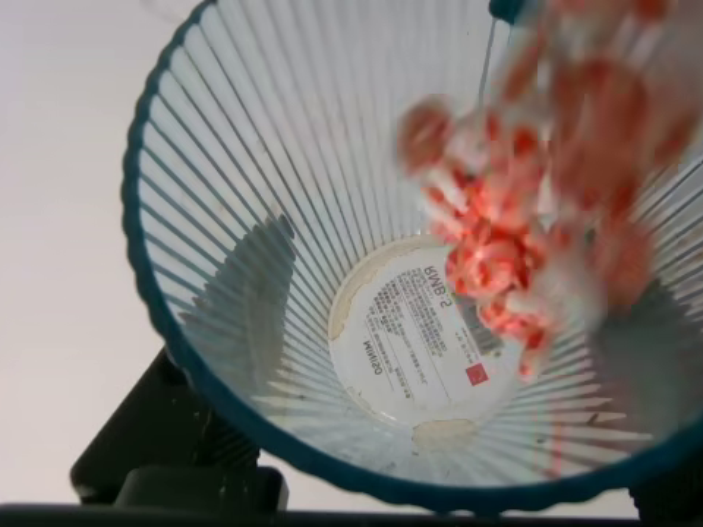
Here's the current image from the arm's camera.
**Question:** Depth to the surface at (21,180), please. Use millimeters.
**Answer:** about 394 millimeters

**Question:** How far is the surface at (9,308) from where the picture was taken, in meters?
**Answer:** about 0.412 meters

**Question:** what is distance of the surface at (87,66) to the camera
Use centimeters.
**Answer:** about 37.3 centimeters

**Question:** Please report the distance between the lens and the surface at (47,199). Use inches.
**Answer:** about 15.5 inches

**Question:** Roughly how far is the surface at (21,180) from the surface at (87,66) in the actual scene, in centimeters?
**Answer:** about 10.6 centimeters

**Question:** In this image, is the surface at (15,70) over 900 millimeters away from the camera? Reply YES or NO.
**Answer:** NO

